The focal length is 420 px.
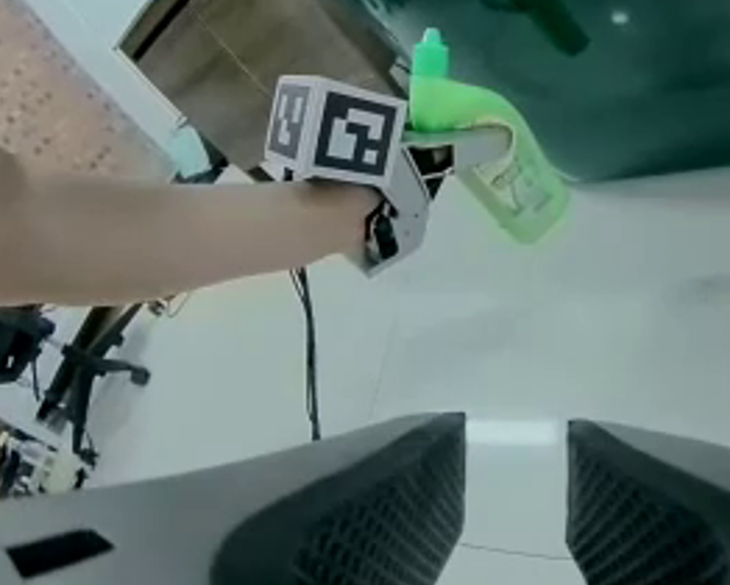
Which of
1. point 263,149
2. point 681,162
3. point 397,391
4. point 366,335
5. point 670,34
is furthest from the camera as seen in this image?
point 263,149

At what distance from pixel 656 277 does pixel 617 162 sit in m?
0.19

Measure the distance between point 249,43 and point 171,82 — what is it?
0.38 m

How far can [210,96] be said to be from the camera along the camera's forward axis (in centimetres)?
126.0

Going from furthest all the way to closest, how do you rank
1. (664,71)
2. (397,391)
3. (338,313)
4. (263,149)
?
(263,149), (338,313), (397,391), (664,71)

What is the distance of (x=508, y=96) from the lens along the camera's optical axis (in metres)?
0.49

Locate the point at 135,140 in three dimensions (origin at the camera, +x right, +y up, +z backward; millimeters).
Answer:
(-1530, 900, -2661)

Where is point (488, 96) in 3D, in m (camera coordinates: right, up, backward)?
(0.103, 0.176, -0.339)

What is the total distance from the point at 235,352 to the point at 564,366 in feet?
2.79

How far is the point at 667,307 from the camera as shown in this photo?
0.43m

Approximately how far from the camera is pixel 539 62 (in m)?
0.41

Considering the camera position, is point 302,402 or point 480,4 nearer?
point 480,4

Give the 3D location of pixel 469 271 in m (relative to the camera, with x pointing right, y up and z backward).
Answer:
(0.175, 0.034, -0.709)

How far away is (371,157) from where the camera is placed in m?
0.30

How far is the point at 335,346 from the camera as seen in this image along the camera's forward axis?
0.85m

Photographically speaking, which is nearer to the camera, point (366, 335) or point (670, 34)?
point (670, 34)

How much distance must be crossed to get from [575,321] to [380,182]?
0.36 meters

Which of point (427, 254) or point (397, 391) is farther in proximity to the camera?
point (427, 254)

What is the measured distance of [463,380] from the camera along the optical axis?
60.9cm

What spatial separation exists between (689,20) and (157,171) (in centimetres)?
306.2

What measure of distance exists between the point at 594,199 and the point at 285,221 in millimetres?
507

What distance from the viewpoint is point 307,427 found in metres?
0.80

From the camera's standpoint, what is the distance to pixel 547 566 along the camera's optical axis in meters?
0.41
